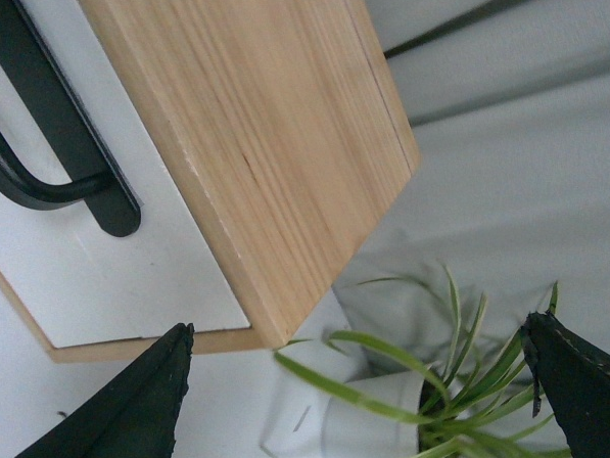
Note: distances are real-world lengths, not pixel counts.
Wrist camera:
the point at column 111, row 30–the point at column 160, row 282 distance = 9.7 centimetres
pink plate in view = false
the white pot at column 329, row 426 ↔ the point at column 182, row 212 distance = 41.2 centimetres
